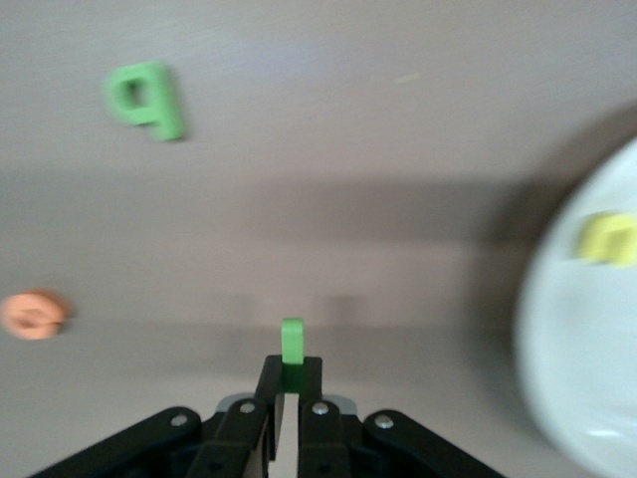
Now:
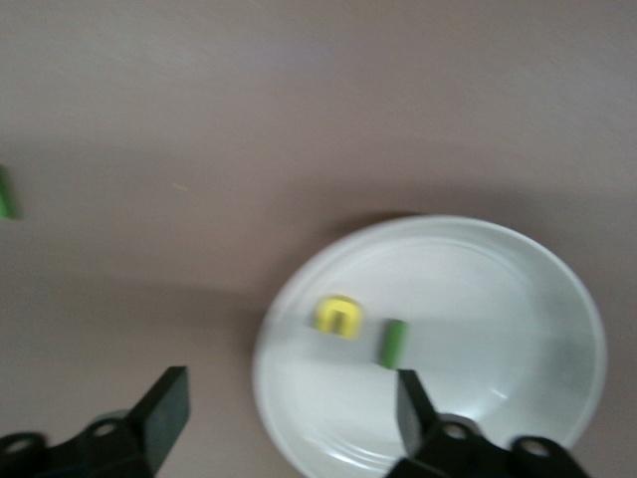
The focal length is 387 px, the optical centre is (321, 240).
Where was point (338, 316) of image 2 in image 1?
[615, 238]
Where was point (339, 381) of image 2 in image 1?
[598, 329]
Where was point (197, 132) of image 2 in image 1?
out of view
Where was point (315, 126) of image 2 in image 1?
out of view
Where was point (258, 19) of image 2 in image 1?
out of view
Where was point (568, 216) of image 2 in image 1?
out of view
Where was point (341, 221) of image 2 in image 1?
[620, 109]
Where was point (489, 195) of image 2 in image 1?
out of view
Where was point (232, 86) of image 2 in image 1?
out of view
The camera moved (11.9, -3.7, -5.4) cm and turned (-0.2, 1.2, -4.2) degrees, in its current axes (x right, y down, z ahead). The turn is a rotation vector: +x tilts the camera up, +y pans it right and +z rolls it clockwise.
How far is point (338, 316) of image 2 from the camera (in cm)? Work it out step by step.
In image 1: (615, 238)
Lens distortion: small
Without the rotation = (615, 238) rotated by (0.2, -1.2, 4.2) degrees = (602, 258)
Parallax in x = 602 − 338 = 264 px
Pixels from centre = 602 − 321 = 281 px
Depth = (focal length × move right − pixels from centre × move ahead) / parallax = (387 × 11.9 − 281 × (-5.4)) / 264 = (4605.3 − (-1517.4)) / 264 = 6122.7 / 264 = 23.2 cm
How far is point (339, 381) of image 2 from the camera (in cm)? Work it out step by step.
In image 1: (598, 329)
Lens distortion: small
Without the rotation = (598, 329) rotated by (0.2, -1.2, 4.2) degrees = (579, 346)
Parallax in x = 579 − 339 = 240 px
Pixels from centre = 579 − 321 = 258 px
Depth = (focal length × move right − pixels from centre × move ahead) / parallax = (387 × 11.9 − 258 × (-5.4)) / 240 = (4605.3 − (-1393.2)) / 240 = 5998.5 / 240 = 25.0 cm
